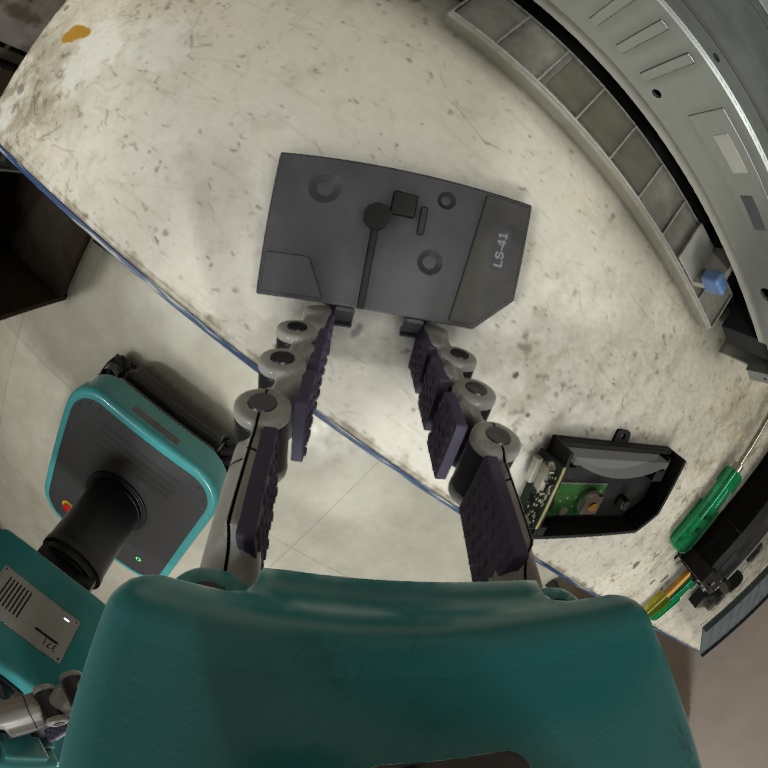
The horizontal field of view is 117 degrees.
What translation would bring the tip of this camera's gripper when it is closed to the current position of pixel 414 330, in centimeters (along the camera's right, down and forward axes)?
(1.7, -1.3, 1.1)

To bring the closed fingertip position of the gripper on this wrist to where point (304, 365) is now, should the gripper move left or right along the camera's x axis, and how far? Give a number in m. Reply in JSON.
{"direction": "left", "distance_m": 0.020}

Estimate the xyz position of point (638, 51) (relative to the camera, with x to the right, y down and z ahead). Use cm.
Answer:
(8.1, -10.6, 6.6)

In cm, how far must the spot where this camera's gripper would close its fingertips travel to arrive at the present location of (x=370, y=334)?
2.3

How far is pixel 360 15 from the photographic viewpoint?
113 mm

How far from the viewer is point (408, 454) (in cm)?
19.2

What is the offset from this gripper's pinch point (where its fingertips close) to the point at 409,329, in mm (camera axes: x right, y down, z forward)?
(15, -13, 11)

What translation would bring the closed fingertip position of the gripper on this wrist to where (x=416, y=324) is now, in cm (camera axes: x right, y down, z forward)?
(1.7, -1.4, 0.5)

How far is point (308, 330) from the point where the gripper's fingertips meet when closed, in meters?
0.03

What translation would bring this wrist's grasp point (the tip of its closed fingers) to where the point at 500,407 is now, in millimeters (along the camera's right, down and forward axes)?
(64, 22, 37)

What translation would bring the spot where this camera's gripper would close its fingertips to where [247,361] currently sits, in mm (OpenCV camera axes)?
(-60, 0, 20)

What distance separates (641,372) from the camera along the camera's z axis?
0.19m

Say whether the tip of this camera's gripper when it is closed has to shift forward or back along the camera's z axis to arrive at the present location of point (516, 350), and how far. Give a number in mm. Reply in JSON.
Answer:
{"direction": "forward", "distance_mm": 27}

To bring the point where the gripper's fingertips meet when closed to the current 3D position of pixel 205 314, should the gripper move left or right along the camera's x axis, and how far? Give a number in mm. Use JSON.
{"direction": "left", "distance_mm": 78}

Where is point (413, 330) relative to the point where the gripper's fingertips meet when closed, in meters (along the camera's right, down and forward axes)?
(0.017, -0.013, 0.012)

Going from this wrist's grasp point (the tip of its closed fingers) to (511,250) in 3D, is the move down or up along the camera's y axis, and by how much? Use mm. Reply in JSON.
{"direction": "up", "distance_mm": 46}

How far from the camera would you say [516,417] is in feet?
0.62
